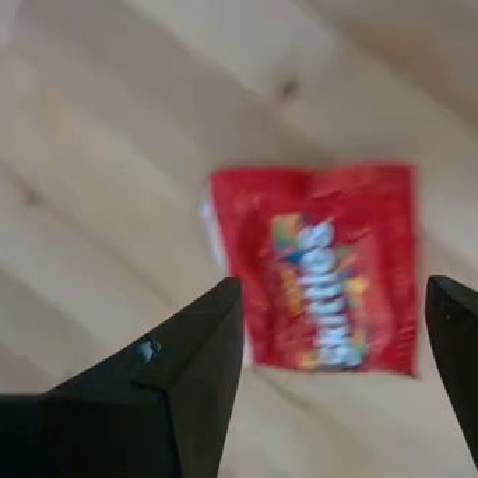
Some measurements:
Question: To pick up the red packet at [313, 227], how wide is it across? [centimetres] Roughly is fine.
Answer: roughly 7 cm

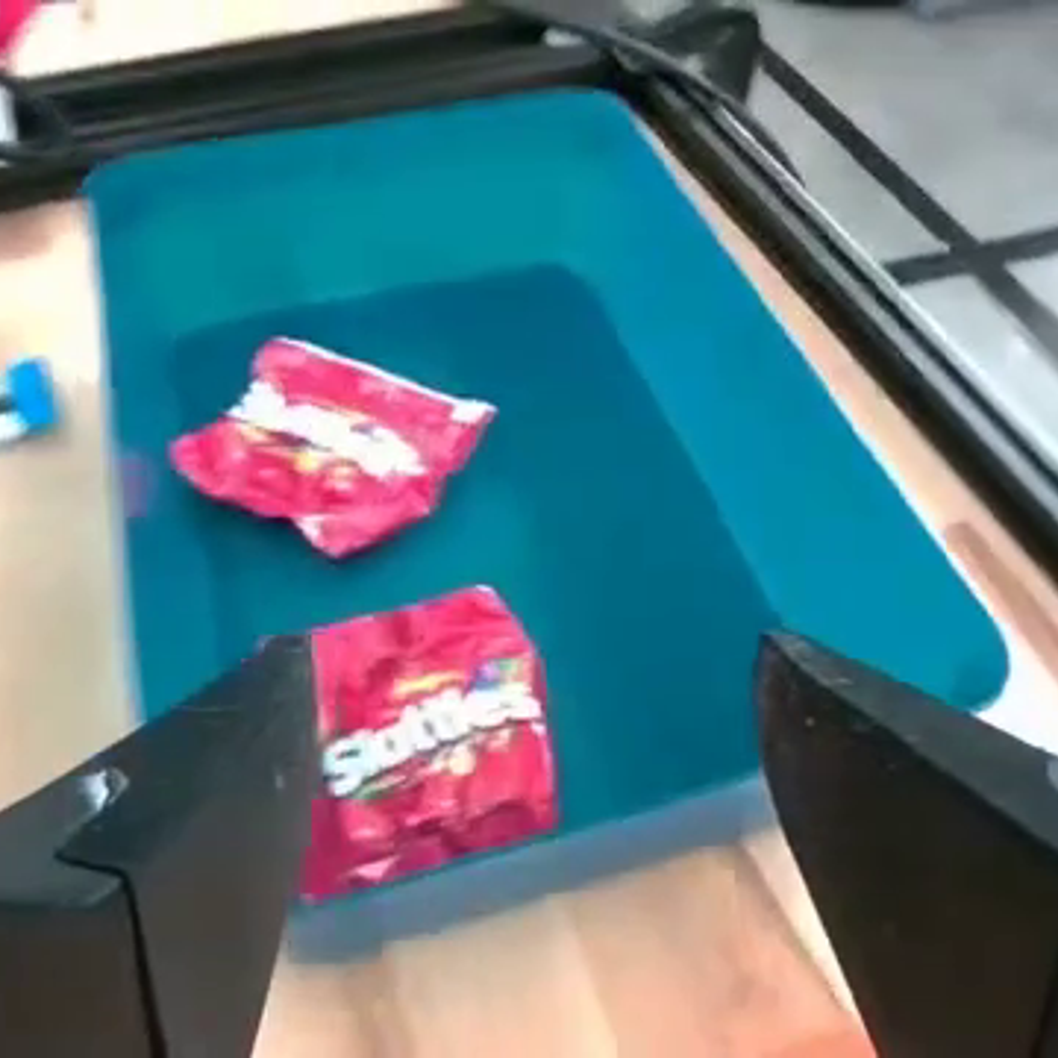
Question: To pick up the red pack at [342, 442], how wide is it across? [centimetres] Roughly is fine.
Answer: roughly 7 cm

